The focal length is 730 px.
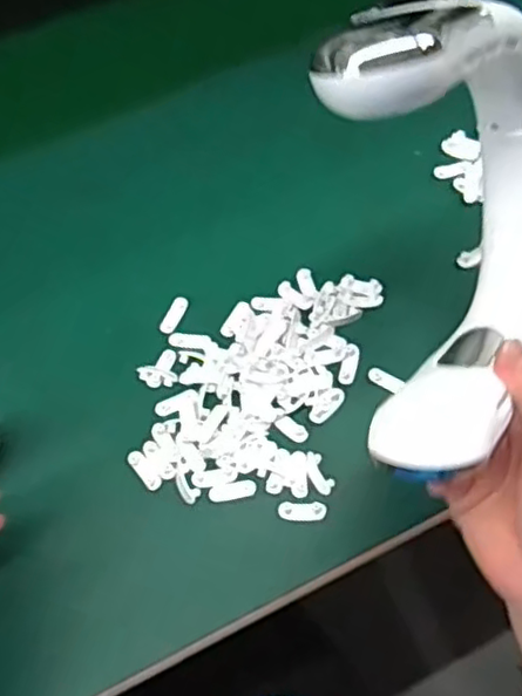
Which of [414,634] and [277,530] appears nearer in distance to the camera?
[277,530]

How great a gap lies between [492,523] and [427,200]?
0.261 metres

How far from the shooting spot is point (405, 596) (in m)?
1.152

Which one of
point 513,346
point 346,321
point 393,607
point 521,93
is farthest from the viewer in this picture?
point 393,607

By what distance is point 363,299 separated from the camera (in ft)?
1.636

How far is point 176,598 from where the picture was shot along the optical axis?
0.434 meters

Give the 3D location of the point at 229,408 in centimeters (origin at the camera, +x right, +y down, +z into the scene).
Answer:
(-2.0, 3.9, 47.2)

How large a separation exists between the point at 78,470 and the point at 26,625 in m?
0.092

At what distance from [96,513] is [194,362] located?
112 millimetres

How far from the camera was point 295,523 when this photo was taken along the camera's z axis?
0.443 m

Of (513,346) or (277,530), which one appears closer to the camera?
(513,346)

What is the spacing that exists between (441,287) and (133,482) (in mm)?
241

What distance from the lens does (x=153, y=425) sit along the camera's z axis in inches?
18.63

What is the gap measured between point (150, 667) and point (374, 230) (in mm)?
319

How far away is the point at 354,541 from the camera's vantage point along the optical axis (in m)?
0.440

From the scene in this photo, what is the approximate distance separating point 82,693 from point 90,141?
37.8 cm

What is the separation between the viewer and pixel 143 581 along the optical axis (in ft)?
1.452

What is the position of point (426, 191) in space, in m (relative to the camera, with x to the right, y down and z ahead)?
(0.123, -0.116, 0.536)

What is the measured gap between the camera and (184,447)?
0.465 meters

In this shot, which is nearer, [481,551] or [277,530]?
[481,551]

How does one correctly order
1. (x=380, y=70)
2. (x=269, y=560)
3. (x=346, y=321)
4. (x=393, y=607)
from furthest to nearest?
(x=393, y=607)
(x=346, y=321)
(x=269, y=560)
(x=380, y=70)

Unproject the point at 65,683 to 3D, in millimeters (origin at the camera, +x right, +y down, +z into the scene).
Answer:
(-110, 189, 425)

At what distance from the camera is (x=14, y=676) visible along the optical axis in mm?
431
